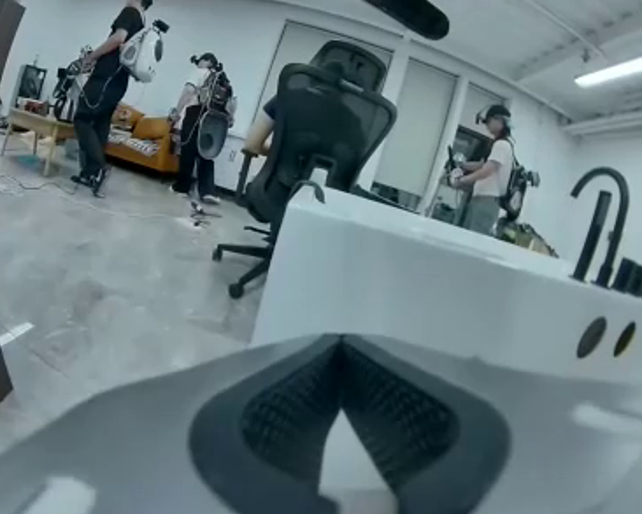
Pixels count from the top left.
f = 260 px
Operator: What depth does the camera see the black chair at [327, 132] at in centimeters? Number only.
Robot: 97
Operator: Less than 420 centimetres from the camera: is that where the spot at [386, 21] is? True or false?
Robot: true
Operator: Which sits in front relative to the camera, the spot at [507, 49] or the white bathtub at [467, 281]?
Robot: white bathtub at [467, 281]
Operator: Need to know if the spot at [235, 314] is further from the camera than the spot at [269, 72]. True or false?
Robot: false
